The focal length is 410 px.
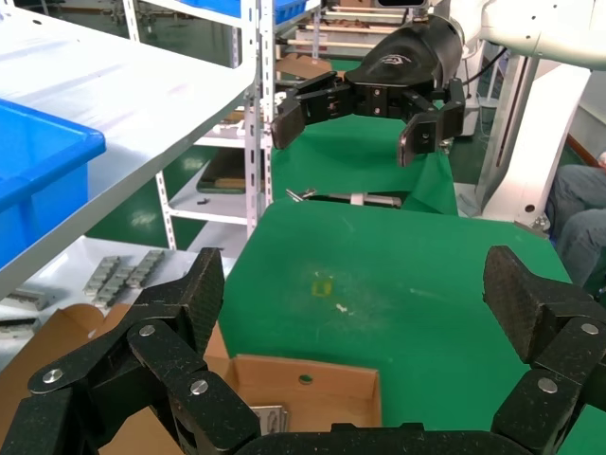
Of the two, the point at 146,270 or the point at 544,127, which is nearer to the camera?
the point at 146,270

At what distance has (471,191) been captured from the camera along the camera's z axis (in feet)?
8.16

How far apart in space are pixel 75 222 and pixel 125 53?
479 millimetres

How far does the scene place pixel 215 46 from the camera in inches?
159.05

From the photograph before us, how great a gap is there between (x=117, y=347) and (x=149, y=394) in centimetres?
1.5

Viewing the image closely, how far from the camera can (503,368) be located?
0.55 metres

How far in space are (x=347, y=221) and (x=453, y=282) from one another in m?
0.25

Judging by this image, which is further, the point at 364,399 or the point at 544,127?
the point at 544,127

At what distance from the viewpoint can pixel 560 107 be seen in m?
1.60

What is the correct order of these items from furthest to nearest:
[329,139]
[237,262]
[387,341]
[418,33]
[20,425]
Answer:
[329,139]
[237,262]
[387,341]
[418,33]
[20,425]

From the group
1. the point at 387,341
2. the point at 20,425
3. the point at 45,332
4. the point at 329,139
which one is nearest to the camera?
the point at 20,425

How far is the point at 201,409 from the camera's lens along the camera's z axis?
0.08m

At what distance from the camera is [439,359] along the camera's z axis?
1.849 feet

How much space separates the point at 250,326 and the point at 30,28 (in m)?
0.66

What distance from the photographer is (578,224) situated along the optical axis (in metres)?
1.58

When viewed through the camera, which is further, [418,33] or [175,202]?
[175,202]

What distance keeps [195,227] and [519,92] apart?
5.214ft

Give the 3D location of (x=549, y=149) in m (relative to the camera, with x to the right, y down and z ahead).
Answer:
(1.053, -0.334, 1.700)

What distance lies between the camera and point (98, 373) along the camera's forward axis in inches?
3.96

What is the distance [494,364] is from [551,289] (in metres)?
0.51

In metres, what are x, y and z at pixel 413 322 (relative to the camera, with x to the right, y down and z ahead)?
(0.169, 0.146, 0.621)

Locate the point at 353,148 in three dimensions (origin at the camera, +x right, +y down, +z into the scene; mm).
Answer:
(168, -260, 1355)

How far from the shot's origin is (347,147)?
135.7 cm
